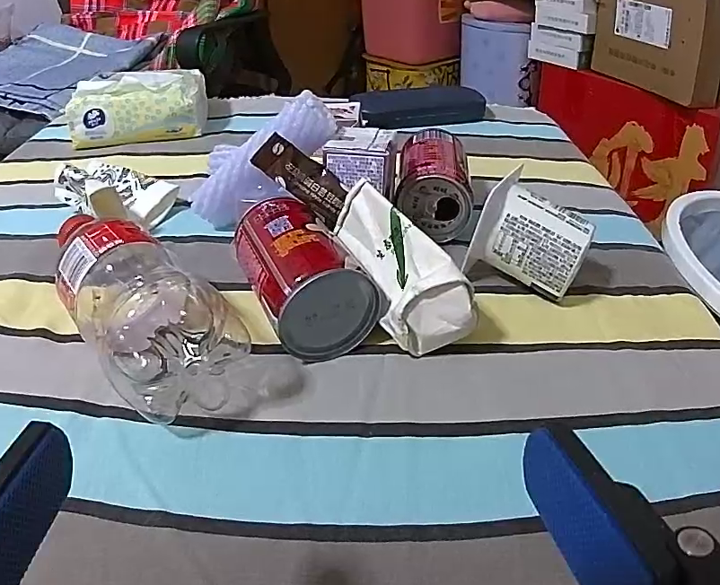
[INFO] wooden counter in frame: N
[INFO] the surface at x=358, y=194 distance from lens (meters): 0.275
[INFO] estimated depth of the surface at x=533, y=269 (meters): 0.285
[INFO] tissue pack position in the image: x=137, y=108
